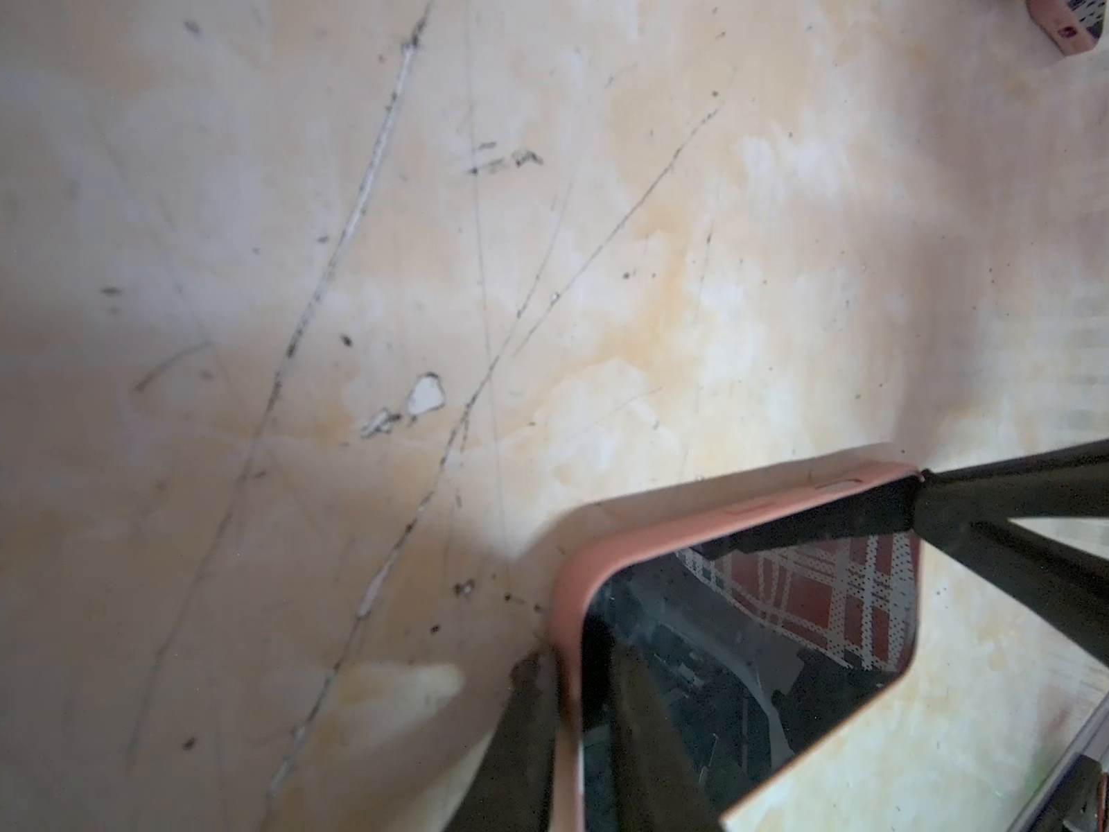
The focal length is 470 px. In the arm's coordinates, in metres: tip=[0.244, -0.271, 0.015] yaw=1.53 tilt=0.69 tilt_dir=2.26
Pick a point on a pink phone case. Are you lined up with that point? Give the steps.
Pink phone case: at (642, 544)
Where the gripper would land, going straight down: (576, 683)
Error right in the picture: about 0.017 m
Error up in the picture: about 0.024 m
Picture right, in the arm's axes = (cos(yaw), sin(yaw)) = (cos(1.53), sin(1.53)) = (0.041, 0.999)
Picture up, in the arm's axes = (-sin(yaw), cos(yaw)) = (-0.999, 0.041)
Move = error right * picture right + error up * picture up = 0.017 * (0.041, 0.999) + 0.024 * (-0.999, 0.041) = (-0.023, 0.018) m
New position = tip + move = (0.244, -0.271) + (-0.023, 0.018) = (0.221, -0.253) m
Distance to move = sqrt((-0.023)^2 + 0.018^2) = 0.029 m
Lined up (within 0.02 m)? 0.029 >= 0.02, so no
